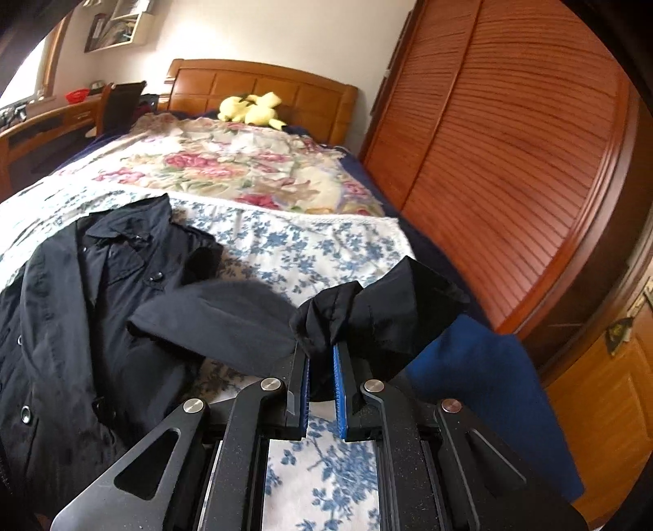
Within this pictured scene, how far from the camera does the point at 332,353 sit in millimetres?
105

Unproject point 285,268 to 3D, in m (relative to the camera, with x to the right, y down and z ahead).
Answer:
(-0.064, -0.003, 0.475)

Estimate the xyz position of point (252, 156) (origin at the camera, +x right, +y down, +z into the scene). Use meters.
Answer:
(-0.310, -0.526, 1.047)

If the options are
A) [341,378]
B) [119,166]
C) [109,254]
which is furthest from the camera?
[119,166]

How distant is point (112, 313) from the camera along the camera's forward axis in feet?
0.897

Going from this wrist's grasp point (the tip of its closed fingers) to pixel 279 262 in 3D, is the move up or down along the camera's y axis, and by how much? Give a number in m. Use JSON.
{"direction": "up", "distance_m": 0.052}

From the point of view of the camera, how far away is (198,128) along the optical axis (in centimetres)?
117.8

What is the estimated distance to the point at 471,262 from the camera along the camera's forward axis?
0.574 m

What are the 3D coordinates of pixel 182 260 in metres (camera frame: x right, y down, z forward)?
(-0.245, -0.018, 0.402)

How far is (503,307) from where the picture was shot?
1.481ft

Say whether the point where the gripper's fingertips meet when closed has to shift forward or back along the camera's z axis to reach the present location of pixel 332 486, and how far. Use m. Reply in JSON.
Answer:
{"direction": "forward", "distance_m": 0.061}

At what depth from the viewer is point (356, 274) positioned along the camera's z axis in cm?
50.0

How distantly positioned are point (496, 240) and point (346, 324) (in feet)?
1.882

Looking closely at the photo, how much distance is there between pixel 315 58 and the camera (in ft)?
4.384

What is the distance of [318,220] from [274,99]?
125.1cm

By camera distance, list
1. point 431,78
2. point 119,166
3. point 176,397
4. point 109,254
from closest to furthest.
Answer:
1. point 176,397
2. point 109,254
3. point 119,166
4. point 431,78

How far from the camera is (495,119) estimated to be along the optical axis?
1.570ft

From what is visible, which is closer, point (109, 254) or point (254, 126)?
point (109, 254)

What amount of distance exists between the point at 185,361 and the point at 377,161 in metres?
1.346

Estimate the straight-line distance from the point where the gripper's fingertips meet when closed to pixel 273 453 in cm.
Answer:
18.6

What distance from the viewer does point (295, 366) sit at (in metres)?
0.087

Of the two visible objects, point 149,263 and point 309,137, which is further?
point 309,137

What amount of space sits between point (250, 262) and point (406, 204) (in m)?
0.715

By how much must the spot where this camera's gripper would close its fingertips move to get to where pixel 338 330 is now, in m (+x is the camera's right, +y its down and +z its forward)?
(0.007, -0.010, -0.022)

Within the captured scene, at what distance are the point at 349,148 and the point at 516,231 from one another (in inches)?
63.34

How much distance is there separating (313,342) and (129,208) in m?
0.592

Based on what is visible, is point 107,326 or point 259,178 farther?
point 259,178
